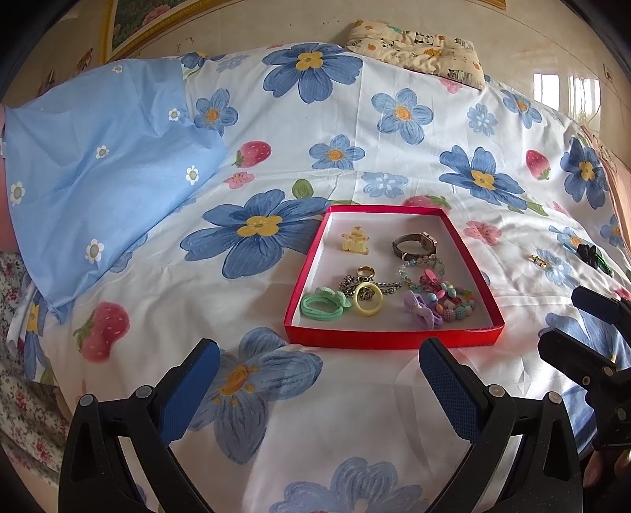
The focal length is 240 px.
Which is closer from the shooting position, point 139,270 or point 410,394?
point 410,394

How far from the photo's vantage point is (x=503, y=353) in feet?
0.56

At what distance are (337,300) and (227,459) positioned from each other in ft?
0.63

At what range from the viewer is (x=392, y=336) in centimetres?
20.1

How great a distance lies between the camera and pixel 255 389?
0.568 feet

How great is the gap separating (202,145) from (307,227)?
439 mm

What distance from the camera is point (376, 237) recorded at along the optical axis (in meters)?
0.39

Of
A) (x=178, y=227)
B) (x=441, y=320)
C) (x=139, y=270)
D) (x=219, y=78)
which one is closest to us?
(x=441, y=320)

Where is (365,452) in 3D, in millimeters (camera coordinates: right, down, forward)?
(31, 122, 129)

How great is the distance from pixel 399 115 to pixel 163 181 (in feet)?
2.06

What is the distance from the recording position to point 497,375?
0.488 ft

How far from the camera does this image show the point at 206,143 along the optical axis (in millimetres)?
578

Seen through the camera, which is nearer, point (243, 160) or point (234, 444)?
point (234, 444)

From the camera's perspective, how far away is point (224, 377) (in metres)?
0.20

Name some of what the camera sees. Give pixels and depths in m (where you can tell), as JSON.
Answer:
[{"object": "patterned cushion", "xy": [417, 47]}, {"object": "purple bow", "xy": [420, 310], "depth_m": 0.225}, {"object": "light blue pillowcase", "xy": [99, 177]}, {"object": "watch", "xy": [413, 244], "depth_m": 0.360}, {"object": "red tray", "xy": [390, 340], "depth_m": 0.203}, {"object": "gold ring", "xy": [366, 272]}]

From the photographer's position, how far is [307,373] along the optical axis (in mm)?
177

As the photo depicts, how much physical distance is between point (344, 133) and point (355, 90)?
130mm

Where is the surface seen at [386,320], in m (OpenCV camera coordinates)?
(0.070, 0.053, 0.248)
